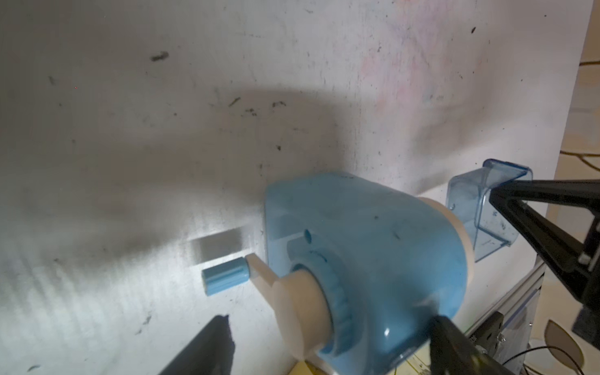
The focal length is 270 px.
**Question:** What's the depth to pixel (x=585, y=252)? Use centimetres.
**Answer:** 15.5 cm.

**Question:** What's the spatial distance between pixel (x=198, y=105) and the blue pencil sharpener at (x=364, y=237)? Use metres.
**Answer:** 0.083 m.

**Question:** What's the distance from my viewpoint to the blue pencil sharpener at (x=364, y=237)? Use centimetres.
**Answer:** 9.1 cm.

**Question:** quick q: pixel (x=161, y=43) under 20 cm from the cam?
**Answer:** Yes.

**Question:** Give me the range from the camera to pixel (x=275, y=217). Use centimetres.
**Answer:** 13.1 cm.

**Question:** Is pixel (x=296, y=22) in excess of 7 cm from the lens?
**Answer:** Yes.

